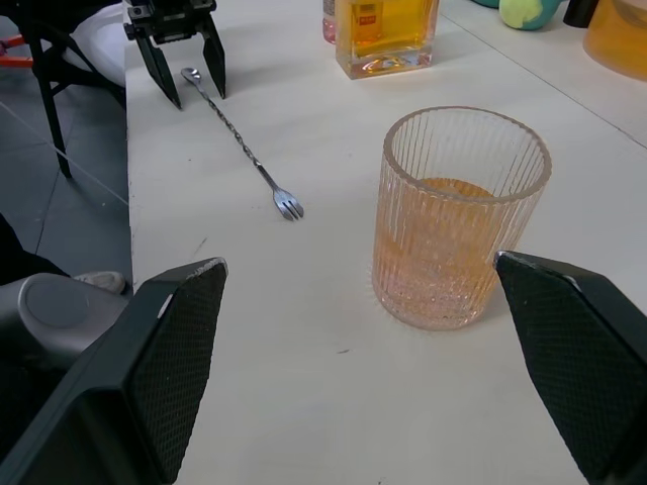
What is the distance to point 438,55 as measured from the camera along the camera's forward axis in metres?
0.42

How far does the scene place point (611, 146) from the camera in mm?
307

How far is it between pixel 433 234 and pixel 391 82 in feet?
0.90

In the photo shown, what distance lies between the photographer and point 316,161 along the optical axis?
0.30 meters

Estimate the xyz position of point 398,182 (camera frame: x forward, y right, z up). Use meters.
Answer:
(0.157, 0.029, 0.022)

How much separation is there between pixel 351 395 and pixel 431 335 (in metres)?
0.05

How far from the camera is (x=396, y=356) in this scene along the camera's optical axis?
0.20 meters

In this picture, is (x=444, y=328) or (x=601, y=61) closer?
(x=444, y=328)

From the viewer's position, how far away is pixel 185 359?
0.246 feet

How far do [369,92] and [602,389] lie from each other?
346 millimetres

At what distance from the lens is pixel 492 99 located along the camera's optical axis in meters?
0.36

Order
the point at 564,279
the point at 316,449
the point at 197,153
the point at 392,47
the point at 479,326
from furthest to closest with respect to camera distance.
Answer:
the point at 392,47
the point at 197,153
the point at 479,326
the point at 316,449
the point at 564,279

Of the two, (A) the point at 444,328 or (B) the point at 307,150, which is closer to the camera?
(A) the point at 444,328

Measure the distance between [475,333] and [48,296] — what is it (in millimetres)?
364

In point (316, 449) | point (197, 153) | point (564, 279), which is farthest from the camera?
point (197, 153)

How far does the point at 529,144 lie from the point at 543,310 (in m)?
0.12

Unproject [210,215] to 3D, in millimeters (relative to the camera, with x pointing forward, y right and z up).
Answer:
(265, -75, 16)

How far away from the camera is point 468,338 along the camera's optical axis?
20.4cm

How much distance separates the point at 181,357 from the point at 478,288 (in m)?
0.14

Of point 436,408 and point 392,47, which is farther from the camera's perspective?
point 392,47

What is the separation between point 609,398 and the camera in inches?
2.55

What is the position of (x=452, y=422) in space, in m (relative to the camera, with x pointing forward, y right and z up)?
(0.175, 0.057, -0.081)

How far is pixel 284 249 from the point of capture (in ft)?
0.80
